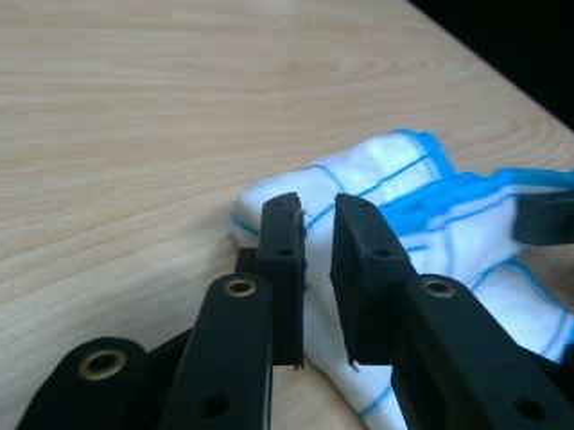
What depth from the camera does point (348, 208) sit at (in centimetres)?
9.4

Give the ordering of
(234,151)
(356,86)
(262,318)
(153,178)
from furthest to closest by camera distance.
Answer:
(356,86) → (234,151) → (153,178) → (262,318)

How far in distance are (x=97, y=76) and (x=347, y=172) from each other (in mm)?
137

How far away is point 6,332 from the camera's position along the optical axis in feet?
0.361

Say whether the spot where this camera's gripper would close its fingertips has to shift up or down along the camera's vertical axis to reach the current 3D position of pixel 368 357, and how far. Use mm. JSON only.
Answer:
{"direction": "down", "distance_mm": 22}

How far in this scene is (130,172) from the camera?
0.540 ft

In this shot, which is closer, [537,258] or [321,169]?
[321,169]

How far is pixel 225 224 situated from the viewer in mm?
166

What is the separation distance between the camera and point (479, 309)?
6.5cm

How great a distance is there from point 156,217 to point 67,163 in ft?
0.142

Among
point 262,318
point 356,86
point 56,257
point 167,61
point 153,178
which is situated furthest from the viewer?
point 356,86

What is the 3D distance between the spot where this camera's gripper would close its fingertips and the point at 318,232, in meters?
0.017

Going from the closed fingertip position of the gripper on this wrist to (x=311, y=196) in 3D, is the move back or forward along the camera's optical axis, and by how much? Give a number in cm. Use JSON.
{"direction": "forward", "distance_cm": 2.9}

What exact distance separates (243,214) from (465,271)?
0.297 feet

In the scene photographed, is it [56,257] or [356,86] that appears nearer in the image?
[56,257]

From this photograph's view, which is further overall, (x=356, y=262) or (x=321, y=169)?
(x=321, y=169)

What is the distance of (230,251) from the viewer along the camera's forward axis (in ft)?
0.520

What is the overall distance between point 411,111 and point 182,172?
0.207m

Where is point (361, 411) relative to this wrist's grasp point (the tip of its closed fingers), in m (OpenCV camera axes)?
(0.017, 0.059, 0.017)

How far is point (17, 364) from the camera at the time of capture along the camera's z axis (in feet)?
0.349

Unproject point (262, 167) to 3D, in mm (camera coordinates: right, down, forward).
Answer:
(-13, -24, 199)

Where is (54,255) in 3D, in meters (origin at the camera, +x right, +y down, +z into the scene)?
(-0.079, 0.014, 0.130)

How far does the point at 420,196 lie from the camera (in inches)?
6.29

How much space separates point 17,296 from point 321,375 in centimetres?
10.3

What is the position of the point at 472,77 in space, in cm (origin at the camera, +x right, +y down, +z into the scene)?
(20.1, -14.9, 42.3)

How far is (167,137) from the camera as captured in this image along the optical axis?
0.187 meters

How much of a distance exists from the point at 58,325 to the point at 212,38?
21.7 centimetres
